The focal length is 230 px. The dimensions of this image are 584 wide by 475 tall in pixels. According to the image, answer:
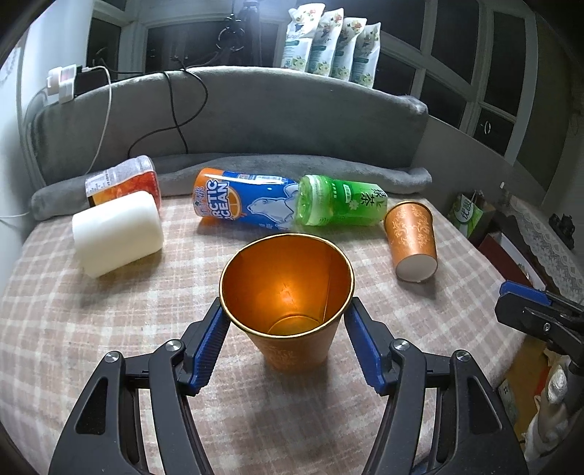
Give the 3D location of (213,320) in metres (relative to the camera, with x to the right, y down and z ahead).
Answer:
(-0.034, 0.036, 0.095)

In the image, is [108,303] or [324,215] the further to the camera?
[324,215]

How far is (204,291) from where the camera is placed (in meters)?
0.199

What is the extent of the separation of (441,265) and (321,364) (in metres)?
0.233

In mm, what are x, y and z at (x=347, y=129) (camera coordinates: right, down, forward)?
(108, -208, 364)

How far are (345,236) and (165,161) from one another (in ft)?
0.970

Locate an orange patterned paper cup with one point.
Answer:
(292, 344)

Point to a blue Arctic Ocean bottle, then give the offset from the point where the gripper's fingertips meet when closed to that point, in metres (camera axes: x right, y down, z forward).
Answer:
(245, 203), offset (-0.047, -0.078, 0.112)

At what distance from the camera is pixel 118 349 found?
0.437 feet

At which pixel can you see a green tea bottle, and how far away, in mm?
(343, 201), 264 mm

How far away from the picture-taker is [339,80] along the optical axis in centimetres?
30.7

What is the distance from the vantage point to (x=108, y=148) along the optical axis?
0.853 ft

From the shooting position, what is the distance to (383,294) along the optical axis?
0.724ft

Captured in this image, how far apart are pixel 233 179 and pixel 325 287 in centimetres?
16.8

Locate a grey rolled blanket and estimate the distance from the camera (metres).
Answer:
(292, 166), 0.347 metres

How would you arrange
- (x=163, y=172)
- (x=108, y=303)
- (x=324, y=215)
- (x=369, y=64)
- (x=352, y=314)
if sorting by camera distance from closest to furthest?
(x=352, y=314) < (x=108, y=303) < (x=324, y=215) < (x=163, y=172) < (x=369, y=64)

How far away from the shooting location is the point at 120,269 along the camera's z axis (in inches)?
7.76

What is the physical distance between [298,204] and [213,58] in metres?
0.357

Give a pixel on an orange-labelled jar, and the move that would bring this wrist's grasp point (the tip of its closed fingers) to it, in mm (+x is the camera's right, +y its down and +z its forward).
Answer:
(122, 181), offset (-193, -107, 74)

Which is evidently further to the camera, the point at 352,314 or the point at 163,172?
the point at 163,172

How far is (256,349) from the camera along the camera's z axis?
0.540ft

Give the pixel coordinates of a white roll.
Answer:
(117,232)

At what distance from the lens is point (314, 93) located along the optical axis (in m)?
0.308
